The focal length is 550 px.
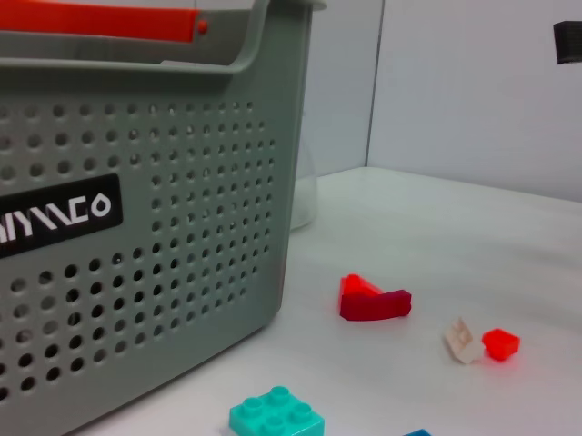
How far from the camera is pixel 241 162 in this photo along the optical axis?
28.1 cm

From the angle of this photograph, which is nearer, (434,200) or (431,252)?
(431,252)

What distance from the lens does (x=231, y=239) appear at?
288 mm

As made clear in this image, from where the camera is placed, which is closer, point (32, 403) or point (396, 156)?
point (32, 403)

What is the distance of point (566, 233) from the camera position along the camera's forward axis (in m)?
0.60

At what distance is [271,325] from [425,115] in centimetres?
58.9

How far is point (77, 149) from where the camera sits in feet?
0.68

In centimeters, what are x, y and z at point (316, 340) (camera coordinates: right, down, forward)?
(2.0, 7.3, 34.1)

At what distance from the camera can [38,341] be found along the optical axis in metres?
0.21

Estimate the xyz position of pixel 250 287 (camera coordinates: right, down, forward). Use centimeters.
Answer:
(-2.0, 3.7, 31.2)

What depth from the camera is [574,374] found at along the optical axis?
1.052 ft

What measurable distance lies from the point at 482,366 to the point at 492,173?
55.0 centimetres

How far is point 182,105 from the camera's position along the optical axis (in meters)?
0.24

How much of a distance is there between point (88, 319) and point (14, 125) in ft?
0.27

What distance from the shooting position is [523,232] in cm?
59.2

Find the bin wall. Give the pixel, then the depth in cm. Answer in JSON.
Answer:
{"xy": [137, 273], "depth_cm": 24.2}

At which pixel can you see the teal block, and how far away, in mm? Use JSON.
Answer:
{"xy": [275, 421], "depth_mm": 247}

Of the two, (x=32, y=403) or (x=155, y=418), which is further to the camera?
(x=155, y=418)

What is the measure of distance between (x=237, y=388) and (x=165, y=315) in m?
0.06
